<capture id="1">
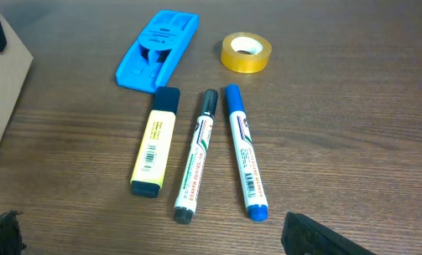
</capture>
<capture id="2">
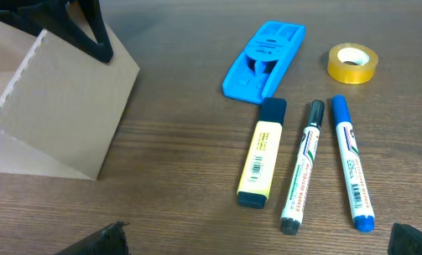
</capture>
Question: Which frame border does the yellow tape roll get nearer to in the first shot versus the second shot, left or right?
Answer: left

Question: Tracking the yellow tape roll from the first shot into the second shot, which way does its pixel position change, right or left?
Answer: right

